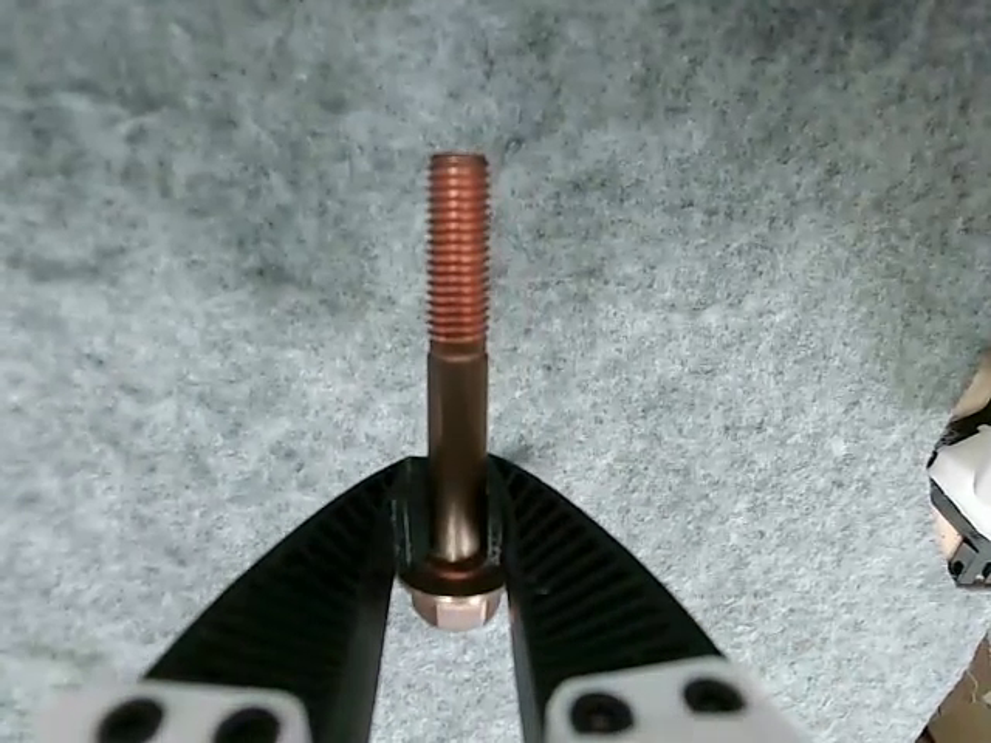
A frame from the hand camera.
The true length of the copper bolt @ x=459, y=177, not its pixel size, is seven centimetres.
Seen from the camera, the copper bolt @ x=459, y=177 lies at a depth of ten centimetres.
